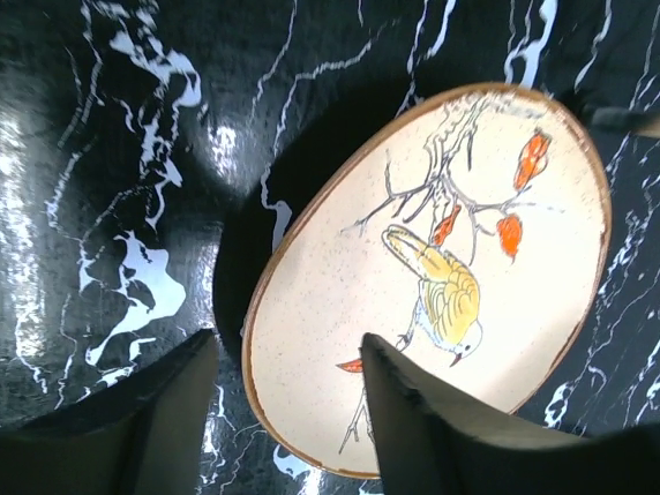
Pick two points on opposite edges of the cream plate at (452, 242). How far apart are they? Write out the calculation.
Physical size: about 19.1 cm
Opposite edges: (288, 449), (575, 121)
Size in the image = sqrt((575 - 288)^2 + (449 - 121)^2) = 436 px
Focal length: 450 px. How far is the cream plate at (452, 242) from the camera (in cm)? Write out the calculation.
Distance = focal length * physical size / size in the image = 450 * 19.1 / 436 = 19.7 cm
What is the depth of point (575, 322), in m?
0.254
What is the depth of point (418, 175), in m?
0.187
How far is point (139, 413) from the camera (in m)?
0.077
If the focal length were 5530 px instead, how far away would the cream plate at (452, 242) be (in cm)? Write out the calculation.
Distance = focal length * physical size / size in the image = 5530 * 19.1 / 436 = 242.3 cm
